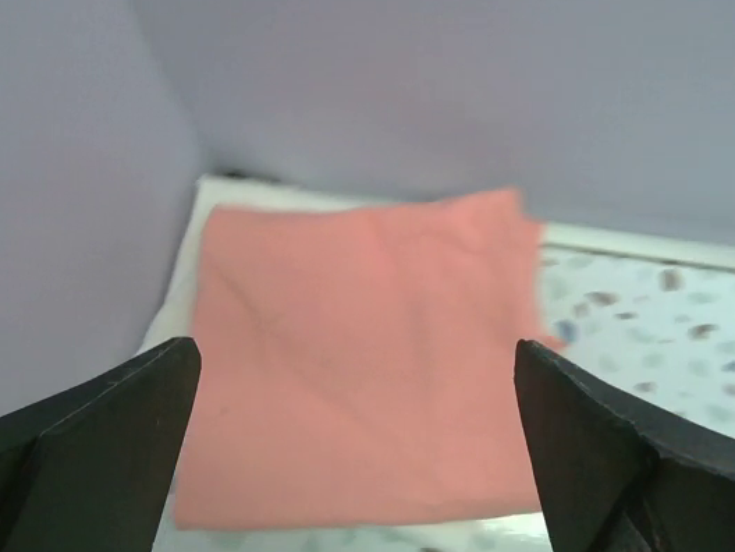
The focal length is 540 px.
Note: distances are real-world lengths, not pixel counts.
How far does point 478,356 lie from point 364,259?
11.8cm

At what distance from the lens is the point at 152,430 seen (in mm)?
120

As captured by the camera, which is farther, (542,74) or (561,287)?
(561,287)

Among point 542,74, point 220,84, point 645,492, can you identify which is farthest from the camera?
point 220,84

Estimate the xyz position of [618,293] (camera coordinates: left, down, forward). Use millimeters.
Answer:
(-210, 14, 445)

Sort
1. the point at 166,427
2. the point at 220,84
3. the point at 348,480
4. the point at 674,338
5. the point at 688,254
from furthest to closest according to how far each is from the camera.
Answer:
the point at 688,254, the point at 674,338, the point at 220,84, the point at 348,480, the point at 166,427

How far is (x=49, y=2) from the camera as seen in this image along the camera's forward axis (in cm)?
28.8

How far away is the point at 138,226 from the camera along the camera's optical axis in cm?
40.9

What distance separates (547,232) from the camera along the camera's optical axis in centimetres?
47.1

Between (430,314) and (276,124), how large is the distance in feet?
0.630

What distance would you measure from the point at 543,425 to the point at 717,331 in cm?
39.0

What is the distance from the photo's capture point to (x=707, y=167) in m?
0.370

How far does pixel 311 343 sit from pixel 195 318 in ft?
0.313

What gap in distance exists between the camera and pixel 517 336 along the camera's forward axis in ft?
1.339

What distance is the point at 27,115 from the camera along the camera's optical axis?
0.287m

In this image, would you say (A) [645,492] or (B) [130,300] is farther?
(B) [130,300]

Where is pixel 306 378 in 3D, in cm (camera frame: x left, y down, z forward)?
(4.4, 7.5, 40.2)

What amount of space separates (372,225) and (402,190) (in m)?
0.048

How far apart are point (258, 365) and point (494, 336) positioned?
0.179 m

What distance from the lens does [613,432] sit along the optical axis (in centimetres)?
8.6

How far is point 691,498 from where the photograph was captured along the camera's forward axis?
0.065 metres

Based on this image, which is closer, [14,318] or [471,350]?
[14,318]

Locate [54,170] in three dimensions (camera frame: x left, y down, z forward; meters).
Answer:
(0.180, -0.060, 0.313)
